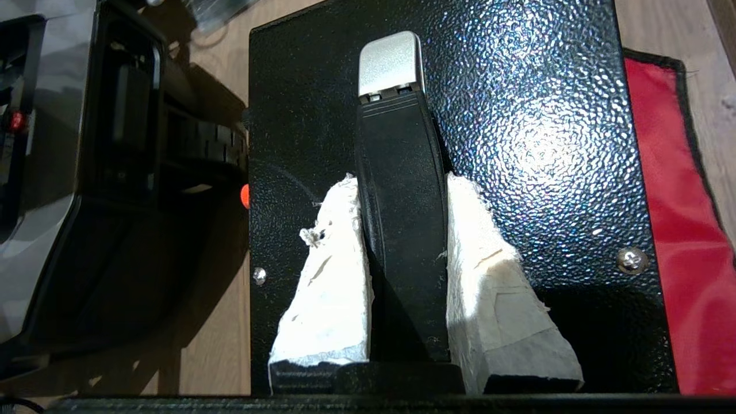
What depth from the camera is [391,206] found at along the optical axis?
10.9cm

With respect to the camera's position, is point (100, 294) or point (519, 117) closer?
point (519, 117)

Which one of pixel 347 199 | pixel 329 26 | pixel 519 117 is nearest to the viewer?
pixel 347 199

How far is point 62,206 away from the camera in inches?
12.92

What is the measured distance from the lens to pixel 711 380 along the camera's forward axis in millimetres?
308

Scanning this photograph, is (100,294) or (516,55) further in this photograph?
(100,294)

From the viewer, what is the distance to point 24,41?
45.9cm

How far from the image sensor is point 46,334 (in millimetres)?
363

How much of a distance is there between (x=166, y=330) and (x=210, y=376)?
109mm

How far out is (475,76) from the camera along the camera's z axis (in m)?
0.133

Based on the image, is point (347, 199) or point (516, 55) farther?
point (516, 55)

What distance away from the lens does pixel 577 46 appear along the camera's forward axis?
0.400 feet

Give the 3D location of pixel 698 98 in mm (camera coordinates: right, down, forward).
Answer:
(349, -116, 387)

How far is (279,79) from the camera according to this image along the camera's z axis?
165 millimetres

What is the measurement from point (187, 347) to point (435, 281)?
56.6 centimetres

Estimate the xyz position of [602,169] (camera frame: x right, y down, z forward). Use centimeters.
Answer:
(7.1, -1.2, 11.2)

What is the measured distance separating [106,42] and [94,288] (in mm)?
256

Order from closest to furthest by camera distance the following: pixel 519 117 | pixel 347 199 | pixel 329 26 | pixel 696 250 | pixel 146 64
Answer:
pixel 347 199 < pixel 519 117 < pixel 329 26 < pixel 696 250 < pixel 146 64

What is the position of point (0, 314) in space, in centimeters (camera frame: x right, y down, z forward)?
(-35.1, 10.1, 34.8)

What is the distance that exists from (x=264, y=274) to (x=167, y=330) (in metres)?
0.521

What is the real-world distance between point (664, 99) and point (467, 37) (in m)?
0.379

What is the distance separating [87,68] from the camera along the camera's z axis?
0.355 m

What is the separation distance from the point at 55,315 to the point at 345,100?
15.58 inches
